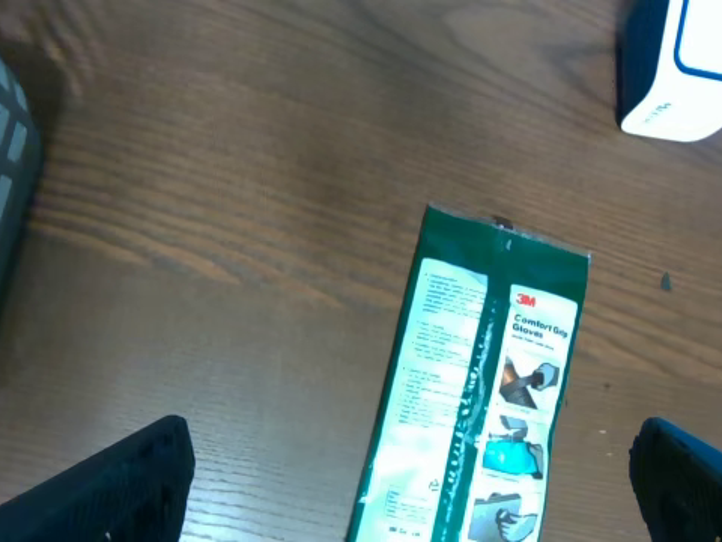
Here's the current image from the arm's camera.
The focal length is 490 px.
Relative to the camera, point 596,405 sits at a depth of 14.4 in.
Relative to the camera, point 245,194 sits at a depth of 14.0 in.
Relative to the camera, point 137,35 sits at a depth of 14.3 in.
